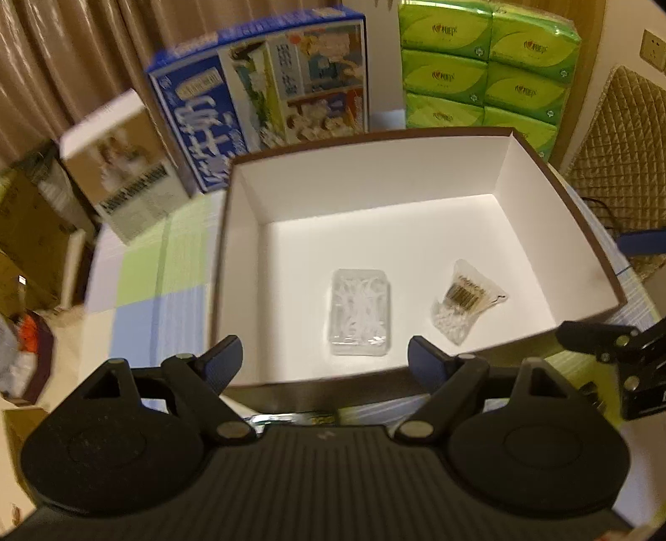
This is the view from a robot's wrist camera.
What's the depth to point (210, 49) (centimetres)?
27.9
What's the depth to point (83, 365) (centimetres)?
30.6
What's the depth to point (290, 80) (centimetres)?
34.6
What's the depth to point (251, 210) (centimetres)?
37.3
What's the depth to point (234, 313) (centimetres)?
25.2
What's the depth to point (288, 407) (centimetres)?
24.0
